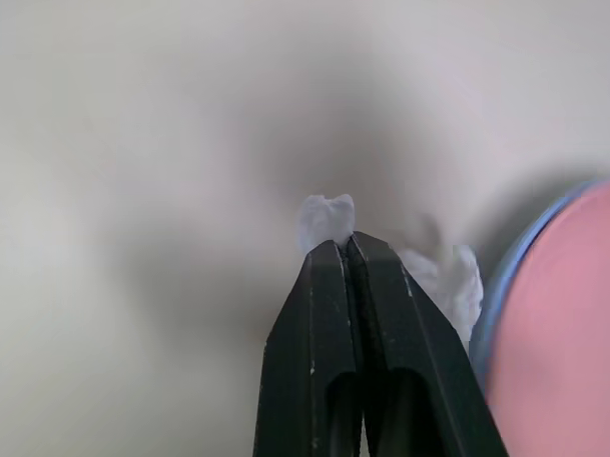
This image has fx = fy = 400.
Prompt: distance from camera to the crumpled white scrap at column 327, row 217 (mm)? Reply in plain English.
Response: In camera coordinates, the crumpled white scrap at column 327, row 217 has a depth of 107 mm.

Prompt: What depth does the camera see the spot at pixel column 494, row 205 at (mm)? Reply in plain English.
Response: Along the camera's viewing axis, the spot at pixel column 494, row 205 is 163 mm out.

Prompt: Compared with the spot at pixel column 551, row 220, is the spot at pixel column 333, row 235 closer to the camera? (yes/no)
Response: yes

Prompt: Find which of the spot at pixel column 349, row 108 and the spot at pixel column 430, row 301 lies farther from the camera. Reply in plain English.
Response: Between the spot at pixel column 349, row 108 and the spot at pixel column 430, row 301, the one lying at greater depth is the spot at pixel column 349, row 108.

